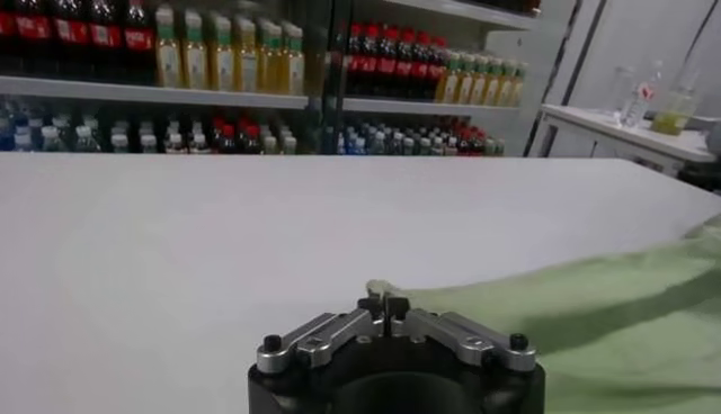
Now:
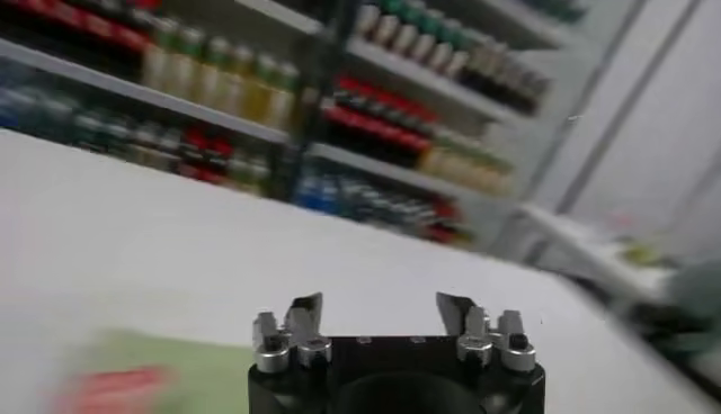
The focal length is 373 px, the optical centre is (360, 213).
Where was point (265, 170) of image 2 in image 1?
[296, 139]
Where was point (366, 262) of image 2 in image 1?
[488, 188]
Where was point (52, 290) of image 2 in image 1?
[314, 274]
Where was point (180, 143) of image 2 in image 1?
[209, 135]
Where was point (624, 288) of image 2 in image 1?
[668, 157]
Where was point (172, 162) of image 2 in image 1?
hidden
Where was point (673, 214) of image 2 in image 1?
[671, 78]
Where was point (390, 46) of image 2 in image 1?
out of view
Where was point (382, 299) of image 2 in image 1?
[525, 215]
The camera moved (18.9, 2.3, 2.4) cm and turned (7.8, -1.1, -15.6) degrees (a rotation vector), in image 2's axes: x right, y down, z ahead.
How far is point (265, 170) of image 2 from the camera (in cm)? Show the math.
Same point in image 1: (296, 139)
Lens distortion: small
With the camera's turn undone = (296, 139) rotated by (-7.8, 1.1, 15.6) degrees = (319, 177)
Parallax in x = 319 − 265 = 54 px
Pixels from centre = 319 − 360 = -41 px
Depth = (focal length × move right − pixels from centre × move ahead) / parallax = (373 × 18.9 − (-41) × 2.4) / 54 = (7049.7 − (-98.4)) / 54 = 7148.1 / 54 = 132.4 cm
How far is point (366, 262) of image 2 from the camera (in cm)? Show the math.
Same point in image 1: (488, 188)
Lens distortion: small
With the camera's turn undone = (488, 188) rotated by (-7.8, 1.1, 15.6) degrees = (492, 275)
Parallax in x = 492 − 366 = 126 px
Pixels from centre = 492 − 360 = 132 px
Depth = (focal length × move right − pixels from centre × move ahead) / parallax = (373 × 18.9 − 132 × 2.4) / 126 = (7049.7 − 316.8) / 126 = 6732.9 / 126 = 53.4 cm
